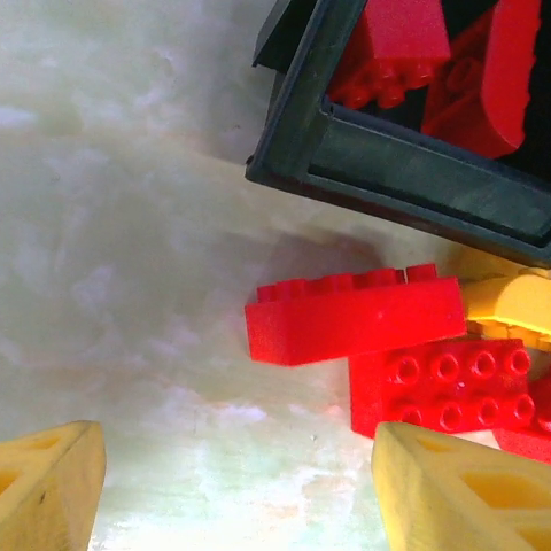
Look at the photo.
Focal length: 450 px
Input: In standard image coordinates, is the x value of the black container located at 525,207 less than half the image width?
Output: no
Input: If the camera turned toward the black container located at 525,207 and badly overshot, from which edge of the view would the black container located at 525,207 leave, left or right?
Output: left
